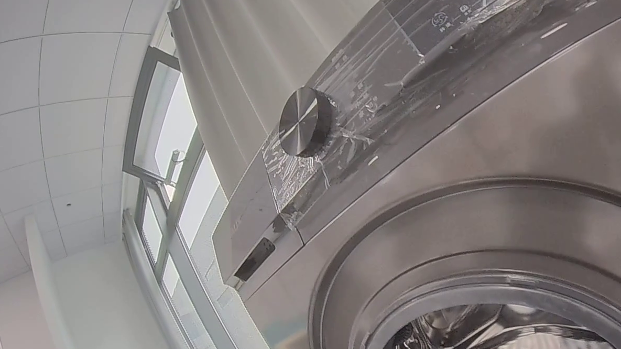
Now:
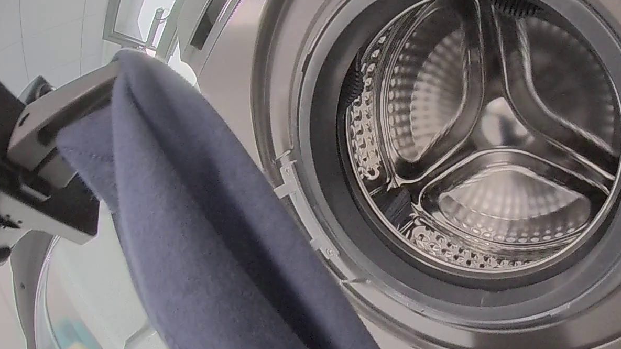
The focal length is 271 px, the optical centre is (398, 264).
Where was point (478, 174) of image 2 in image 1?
[509, 341]
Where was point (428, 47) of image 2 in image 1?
hidden
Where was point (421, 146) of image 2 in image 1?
[452, 319]
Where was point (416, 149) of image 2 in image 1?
[447, 322]
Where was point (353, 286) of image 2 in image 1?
out of view
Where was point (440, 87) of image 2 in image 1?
hidden
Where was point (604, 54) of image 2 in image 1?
out of view
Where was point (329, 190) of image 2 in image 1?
out of view
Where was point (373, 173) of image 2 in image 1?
[410, 348]
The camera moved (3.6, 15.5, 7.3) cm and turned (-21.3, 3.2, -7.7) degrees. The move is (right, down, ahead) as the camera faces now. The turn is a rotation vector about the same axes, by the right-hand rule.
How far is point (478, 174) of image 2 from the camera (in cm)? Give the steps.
In image 1: (509, 341)
Lens distortion: too large to triangulate
Estimated depth ≈ 50.0 cm
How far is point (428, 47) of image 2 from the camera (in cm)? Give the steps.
In image 1: hidden, so can't triangulate
Estimated depth ≈ 40.1 cm
